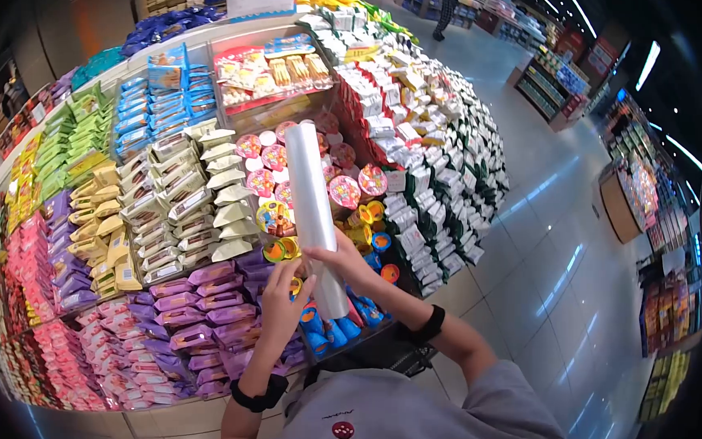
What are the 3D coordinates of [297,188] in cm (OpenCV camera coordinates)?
(-8.0, -4.6, 36.5)

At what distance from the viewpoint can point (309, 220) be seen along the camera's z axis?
37.0 centimetres

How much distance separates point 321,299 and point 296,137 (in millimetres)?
255

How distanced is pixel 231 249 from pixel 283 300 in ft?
0.536

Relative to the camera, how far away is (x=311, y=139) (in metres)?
0.371

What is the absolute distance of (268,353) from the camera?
0.307 m

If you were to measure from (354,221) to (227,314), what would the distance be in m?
0.349

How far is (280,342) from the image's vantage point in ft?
1.038

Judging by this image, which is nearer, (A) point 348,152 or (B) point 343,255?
(B) point 343,255

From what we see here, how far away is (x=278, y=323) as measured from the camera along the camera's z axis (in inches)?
12.52

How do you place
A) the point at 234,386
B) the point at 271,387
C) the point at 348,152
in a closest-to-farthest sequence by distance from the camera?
the point at 234,386
the point at 271,387
the point at 348,152

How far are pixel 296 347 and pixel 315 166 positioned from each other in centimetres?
43.4

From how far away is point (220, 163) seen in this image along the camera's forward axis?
0.441 m

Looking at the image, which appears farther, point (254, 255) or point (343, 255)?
point (254, 255)

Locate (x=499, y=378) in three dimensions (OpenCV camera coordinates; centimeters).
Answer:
(17.5, 18.3, 20.8)

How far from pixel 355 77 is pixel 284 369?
2.390 ft

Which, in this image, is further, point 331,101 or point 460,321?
point 331,101

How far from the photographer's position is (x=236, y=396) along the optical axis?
0.943 feet

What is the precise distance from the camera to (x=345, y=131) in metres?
0.675

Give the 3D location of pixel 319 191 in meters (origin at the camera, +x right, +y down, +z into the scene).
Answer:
(-0.047, -0.043, 0.376)

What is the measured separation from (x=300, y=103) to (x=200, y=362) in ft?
2.314

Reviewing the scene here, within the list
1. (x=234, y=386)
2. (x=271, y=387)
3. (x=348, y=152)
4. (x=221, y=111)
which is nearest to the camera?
(x=234, y=386)

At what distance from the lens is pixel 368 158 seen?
607 mm
